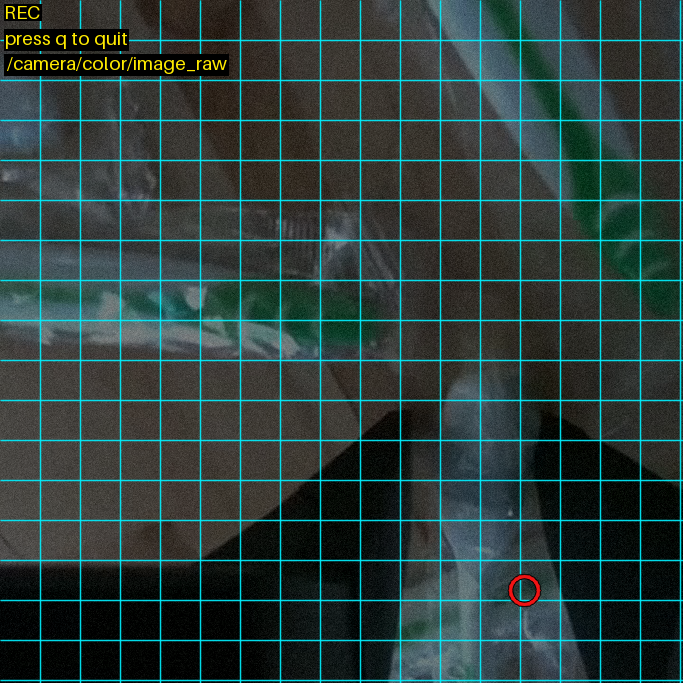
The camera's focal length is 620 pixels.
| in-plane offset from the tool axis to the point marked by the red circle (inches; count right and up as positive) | +0.3, -0.8 |
